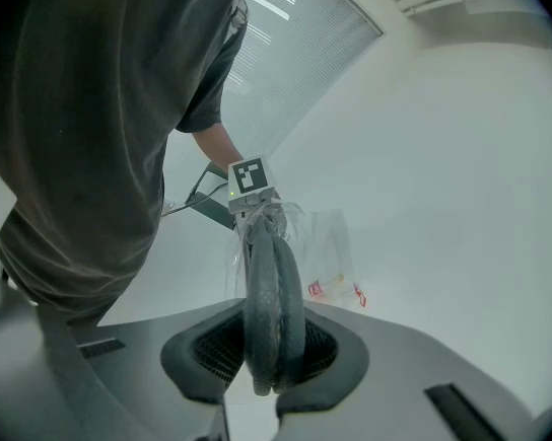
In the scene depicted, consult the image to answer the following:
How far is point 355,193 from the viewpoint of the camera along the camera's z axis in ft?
1.917

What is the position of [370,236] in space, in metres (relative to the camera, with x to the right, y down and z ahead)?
(0.317, 0.053, 0.466)

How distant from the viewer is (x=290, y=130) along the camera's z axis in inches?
45.54

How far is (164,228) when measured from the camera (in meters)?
0.422

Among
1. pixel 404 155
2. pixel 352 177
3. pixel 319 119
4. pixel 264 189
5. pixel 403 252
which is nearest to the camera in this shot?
pixel 264 189

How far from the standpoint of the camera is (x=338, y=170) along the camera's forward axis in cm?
69.2

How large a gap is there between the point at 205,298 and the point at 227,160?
411 millimetres

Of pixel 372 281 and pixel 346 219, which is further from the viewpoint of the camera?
pixel 346 219

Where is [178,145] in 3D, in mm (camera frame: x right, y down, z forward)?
(-810, -632, 1067)

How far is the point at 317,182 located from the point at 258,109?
81.5 centimetres

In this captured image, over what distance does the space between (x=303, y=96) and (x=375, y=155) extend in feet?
2.746

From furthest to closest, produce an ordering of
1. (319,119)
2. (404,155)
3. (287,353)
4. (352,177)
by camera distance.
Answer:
(319,119)
(352,177)
(404,155)
(287,353)

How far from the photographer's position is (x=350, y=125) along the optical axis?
0.724m

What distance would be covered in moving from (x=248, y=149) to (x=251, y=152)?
0.037 meters

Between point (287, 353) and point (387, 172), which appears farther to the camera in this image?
point (387, 172)

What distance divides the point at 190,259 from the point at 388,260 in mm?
606

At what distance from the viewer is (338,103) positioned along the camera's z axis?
0.872m

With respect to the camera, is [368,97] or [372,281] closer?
[372,281]

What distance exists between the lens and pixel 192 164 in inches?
46.23

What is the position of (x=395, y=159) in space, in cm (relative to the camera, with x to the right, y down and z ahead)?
(46.2, -23.6, 48.9)

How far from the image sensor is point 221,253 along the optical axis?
1.785 feet

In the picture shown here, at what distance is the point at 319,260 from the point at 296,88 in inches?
48.38

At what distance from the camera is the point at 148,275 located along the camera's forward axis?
0.328m
